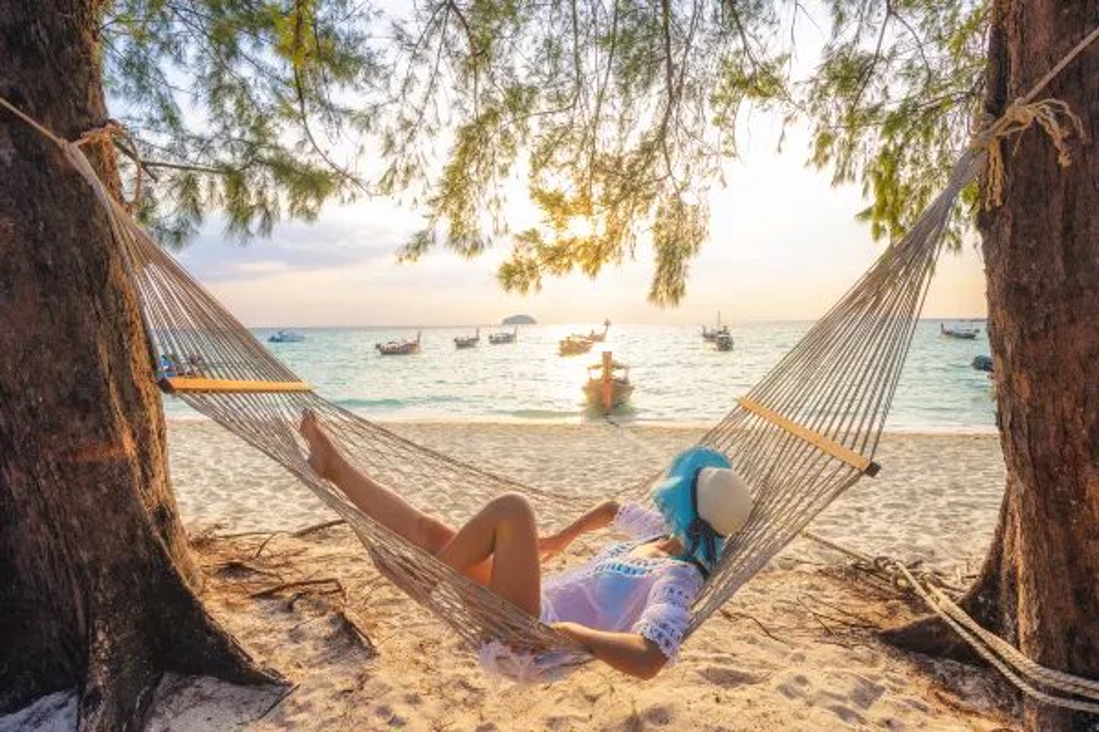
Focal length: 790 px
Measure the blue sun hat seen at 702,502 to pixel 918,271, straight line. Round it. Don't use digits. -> eighty-eight centimetres
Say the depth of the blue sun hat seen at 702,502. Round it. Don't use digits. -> two hundred nineteen centimetres
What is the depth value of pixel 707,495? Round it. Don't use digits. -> two hundred eighteen centimetres
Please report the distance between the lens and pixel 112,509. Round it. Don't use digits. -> two hundred thirty-six centimetres
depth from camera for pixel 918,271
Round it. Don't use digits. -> two hundred nineteen centimetres
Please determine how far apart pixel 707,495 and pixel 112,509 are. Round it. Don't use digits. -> one hundred seventy-six centimetres
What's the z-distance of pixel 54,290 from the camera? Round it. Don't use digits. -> two hundred thirty centimetres
